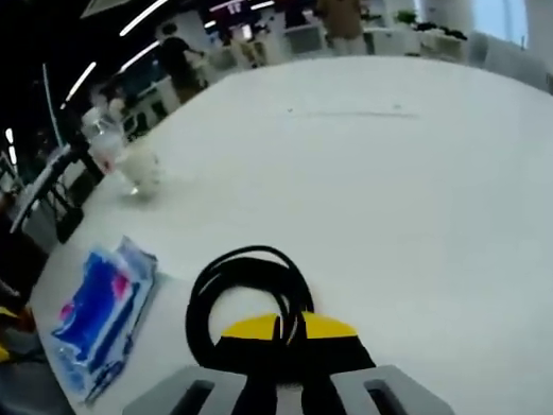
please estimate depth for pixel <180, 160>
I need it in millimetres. 379 millimetres
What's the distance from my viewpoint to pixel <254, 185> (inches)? 10 inches
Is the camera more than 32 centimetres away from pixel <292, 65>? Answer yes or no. yes
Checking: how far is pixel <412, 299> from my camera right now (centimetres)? 13 centimetres
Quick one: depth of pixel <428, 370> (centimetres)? 9 centimetres
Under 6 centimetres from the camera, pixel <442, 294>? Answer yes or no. no
